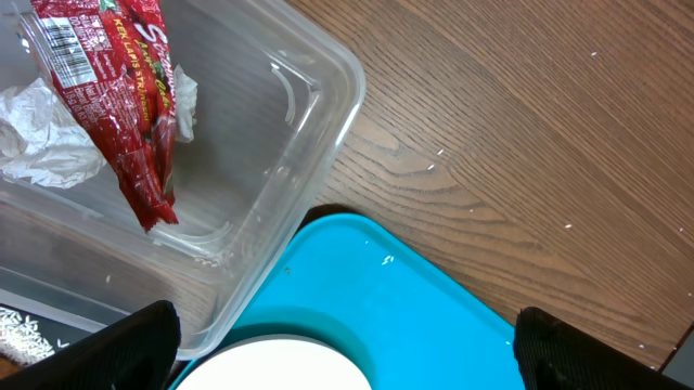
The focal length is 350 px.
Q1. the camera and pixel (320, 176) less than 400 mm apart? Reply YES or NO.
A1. YES

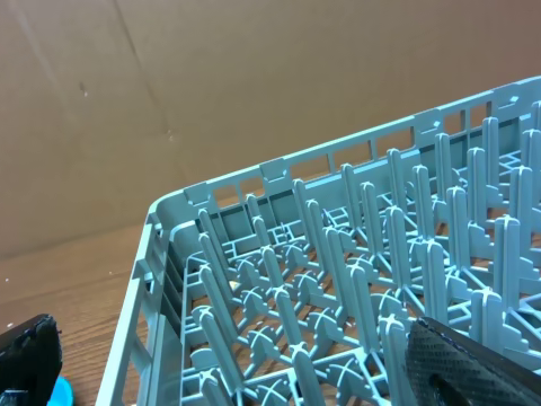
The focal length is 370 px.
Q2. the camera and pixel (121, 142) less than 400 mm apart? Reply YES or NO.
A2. NO

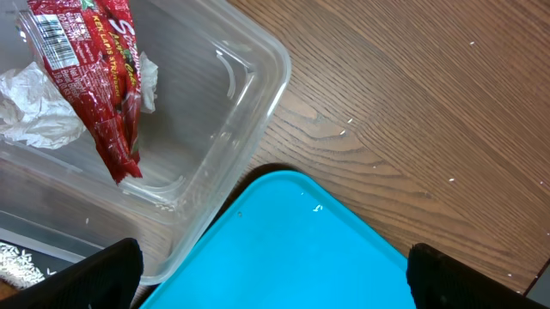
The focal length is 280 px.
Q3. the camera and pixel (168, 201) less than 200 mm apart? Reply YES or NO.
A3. NO

